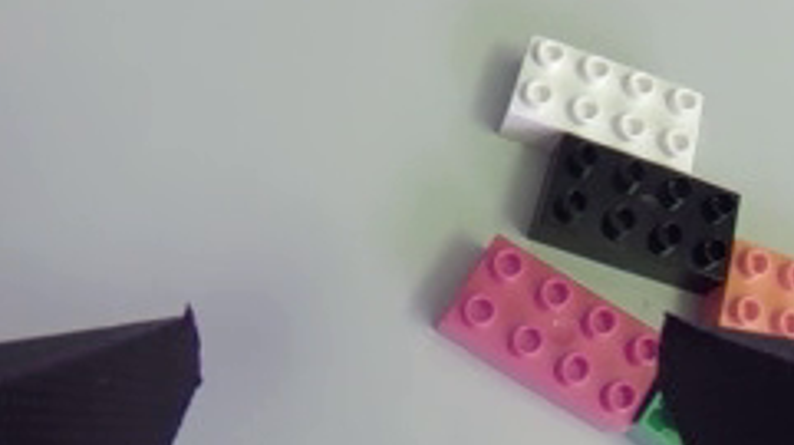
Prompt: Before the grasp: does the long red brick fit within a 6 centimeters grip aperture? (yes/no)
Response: yes

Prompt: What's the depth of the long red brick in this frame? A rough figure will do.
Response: 21 centimeters

